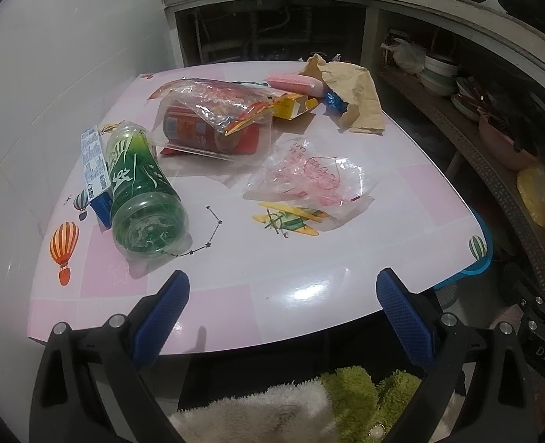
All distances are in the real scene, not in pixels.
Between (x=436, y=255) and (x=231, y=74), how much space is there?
551mm

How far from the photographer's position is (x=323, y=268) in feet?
0.642

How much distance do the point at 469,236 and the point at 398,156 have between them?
0.145 metres

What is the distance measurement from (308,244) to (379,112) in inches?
9.57

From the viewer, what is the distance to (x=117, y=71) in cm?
47.3

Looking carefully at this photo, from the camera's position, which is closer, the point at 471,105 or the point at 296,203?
the point at 296,203

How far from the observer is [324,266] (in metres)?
0.197

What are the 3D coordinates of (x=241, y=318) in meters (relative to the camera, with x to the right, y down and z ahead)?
(-0.025, 0.077, 0.174)

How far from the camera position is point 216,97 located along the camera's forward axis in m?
0.222

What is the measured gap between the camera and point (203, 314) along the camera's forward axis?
6.92 inches

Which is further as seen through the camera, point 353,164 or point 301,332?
point 353,164

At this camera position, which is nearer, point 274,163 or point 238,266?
point 238,266

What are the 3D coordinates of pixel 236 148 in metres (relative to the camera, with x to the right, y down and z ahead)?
(-0.044, -0.090, 0.278)

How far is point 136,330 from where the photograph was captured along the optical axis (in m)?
0.065

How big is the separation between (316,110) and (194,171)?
22.3 centimetres

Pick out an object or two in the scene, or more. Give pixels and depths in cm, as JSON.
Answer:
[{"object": "desk", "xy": [290, 270], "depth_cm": 19.7}]

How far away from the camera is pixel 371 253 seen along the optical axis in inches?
7.88

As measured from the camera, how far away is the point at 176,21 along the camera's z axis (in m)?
0.790
